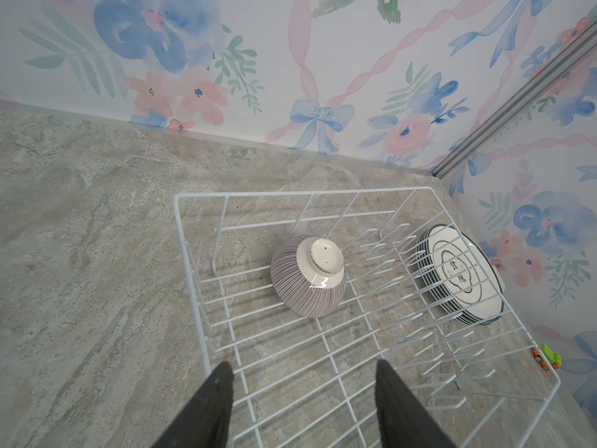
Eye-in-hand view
(1) I want to know how far the spot at (116, 377) is from the camera. No need to be exact.
Solution: 24cm
(2) Can you tell me which is farther away, the spot at (149, 269) or the spot at (15, 364)?
Solution: The spot at (149, 269)
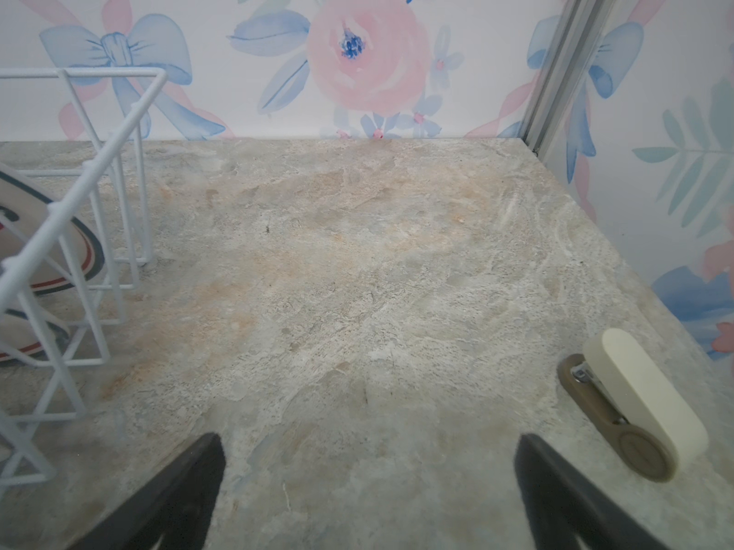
(3) I want to know how far the spot at (457, 335) is from the camera. No need to be exact.
Solution: 21cm
(4) Can you tell me which is farther away, the spot at (662, 243) or the spot at (239, 532)?
Solution: The spot at (662, 243)
